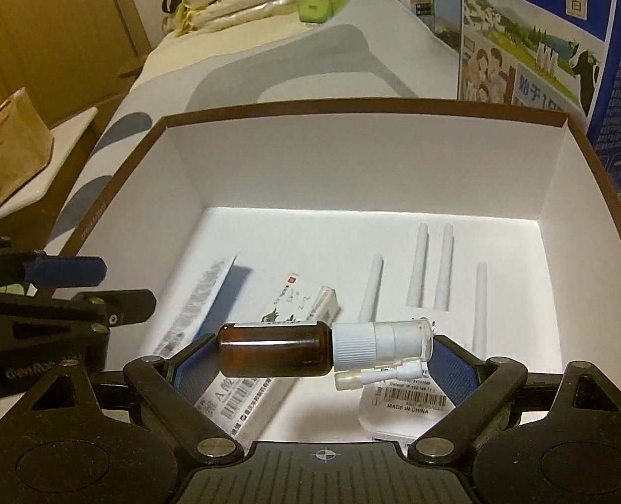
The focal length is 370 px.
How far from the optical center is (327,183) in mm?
321

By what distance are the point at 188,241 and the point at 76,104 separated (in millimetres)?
1676

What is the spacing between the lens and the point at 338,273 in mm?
302

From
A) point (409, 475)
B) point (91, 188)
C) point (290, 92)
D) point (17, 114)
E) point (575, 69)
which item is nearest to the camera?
point (409, 475)

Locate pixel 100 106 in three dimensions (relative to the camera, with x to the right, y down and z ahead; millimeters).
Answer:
(-990, -680, 1458)

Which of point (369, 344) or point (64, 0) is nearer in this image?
point (369, 344)

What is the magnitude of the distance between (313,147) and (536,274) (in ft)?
0.689

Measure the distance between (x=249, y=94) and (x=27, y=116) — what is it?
61.0 centimetres

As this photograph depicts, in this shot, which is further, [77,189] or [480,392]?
[77,189]

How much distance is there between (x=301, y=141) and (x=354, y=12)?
55.4 cm

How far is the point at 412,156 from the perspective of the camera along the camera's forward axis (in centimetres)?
27.8

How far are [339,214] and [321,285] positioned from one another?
0.096 m

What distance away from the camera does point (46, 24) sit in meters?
1.136

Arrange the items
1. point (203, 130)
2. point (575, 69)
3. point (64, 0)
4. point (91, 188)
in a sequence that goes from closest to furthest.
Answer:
1. point (575, 69)
2. point (203, 130)
3. point (91, 188)
4. point (64, 0)

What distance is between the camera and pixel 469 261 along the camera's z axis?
0.284 meters

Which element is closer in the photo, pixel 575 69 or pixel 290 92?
pixel 575 69

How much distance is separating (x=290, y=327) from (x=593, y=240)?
194 mm

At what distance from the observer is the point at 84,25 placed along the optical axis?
119.9cm

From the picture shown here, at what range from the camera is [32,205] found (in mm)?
669

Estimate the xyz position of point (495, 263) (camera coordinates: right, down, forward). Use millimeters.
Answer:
(151, 9, 278)

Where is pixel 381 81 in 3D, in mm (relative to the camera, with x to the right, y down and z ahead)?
(106, -258, 516)

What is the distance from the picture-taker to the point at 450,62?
0.466m

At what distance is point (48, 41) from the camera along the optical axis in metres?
1.201
